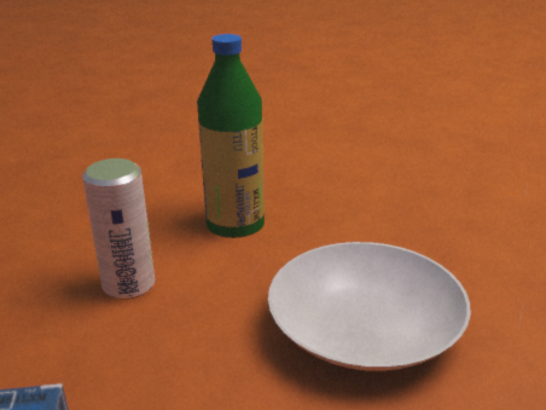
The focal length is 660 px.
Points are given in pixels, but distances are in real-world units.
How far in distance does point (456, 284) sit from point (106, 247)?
332 mm

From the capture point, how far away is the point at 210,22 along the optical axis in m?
1.597

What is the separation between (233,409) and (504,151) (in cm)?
61.0

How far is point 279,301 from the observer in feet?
2.009

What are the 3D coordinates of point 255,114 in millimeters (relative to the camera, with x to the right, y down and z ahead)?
(-18, -96, 699)

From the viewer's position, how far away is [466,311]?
57.9cm

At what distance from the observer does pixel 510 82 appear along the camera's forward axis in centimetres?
121.2

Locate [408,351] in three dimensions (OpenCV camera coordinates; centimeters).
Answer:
(12.1, 13.1, 58.2)

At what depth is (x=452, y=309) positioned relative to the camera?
60.4cm

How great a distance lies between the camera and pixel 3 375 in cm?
57.2

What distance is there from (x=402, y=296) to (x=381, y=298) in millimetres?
21

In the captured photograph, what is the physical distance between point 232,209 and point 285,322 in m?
0.187

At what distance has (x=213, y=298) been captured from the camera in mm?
662

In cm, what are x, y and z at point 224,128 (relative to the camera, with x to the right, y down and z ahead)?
(-5.1, -7.9, 69.3)

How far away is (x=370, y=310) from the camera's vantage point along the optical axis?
0.635m

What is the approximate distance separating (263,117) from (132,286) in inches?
19.36

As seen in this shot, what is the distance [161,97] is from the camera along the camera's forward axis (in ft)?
3.799
